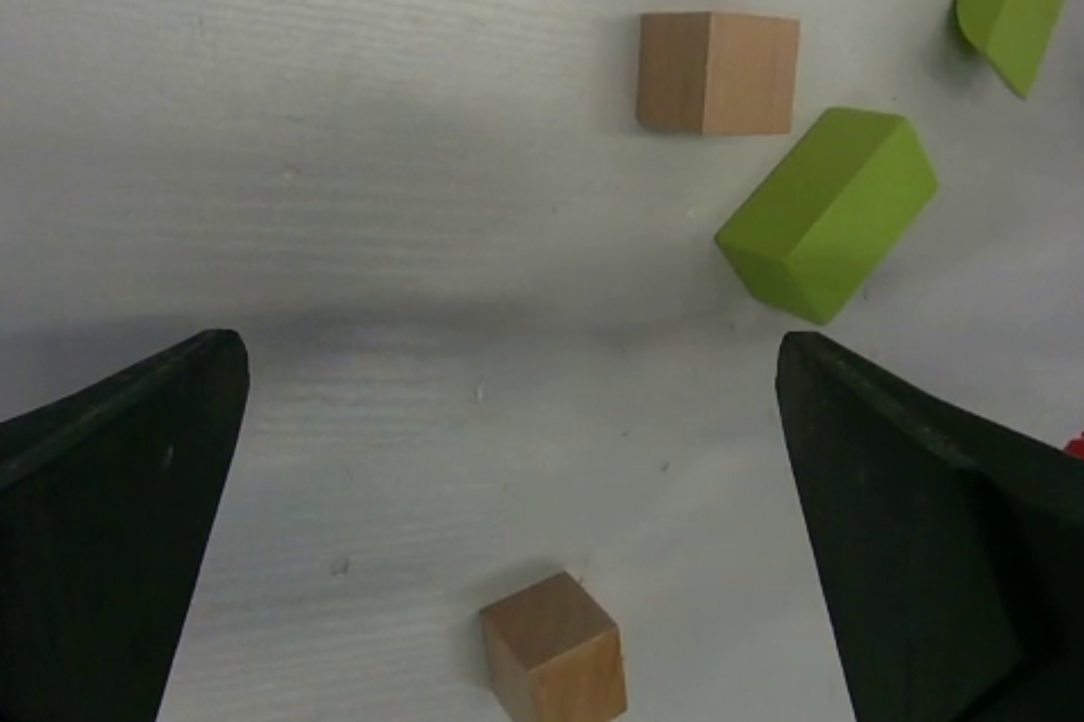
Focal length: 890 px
- With the gripper camera view in mind, would the lime green block at [851, 185] be wider than 20 millimeters?
- Yes
- Moving the tan cube at [553, 648] toward the lime green block at [851, 185]: is that a move to the left or to the right in this view?
- Right
- When the tan cube at [553, 648] is moved to the lime green block at [851, 185], is the motion up or down in the image?
- Up
